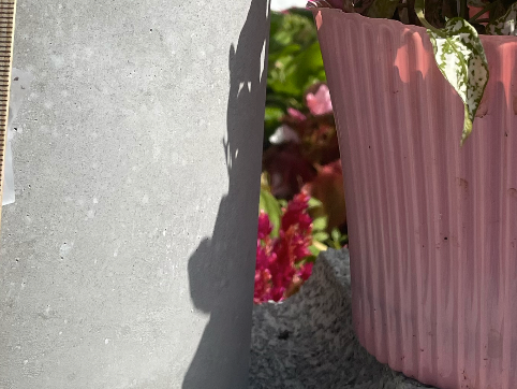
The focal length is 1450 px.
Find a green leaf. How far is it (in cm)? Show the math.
Position in the image: (462, 66)
Endpoints: (452, 17), (464, 141)
Size in the image = √((464 − 452)² + (141 − 17)²) = 125 px
Real size ≈ 2.9 cm
Depth = focal length × real size ÷ size in the image = 1450 × 2.9 ÷ 125 = 33.6 cm
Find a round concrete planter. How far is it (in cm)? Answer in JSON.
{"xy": [65, 234], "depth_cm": 35.5}
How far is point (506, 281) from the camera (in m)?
0.365
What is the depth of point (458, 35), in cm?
34.8
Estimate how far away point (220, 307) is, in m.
0.385
